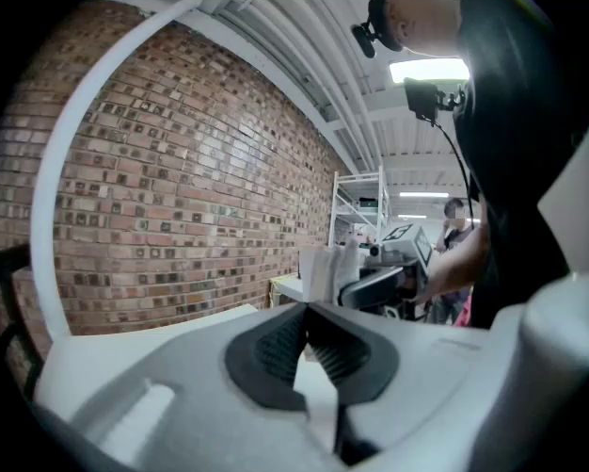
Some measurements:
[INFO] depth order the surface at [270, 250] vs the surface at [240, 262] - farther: surface at [270, 250]
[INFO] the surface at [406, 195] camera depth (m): 3.051
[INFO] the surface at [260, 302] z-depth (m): 1.119
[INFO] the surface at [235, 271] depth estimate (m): 0.910
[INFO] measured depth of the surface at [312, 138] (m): 1.596
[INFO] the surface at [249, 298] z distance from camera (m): 1.024
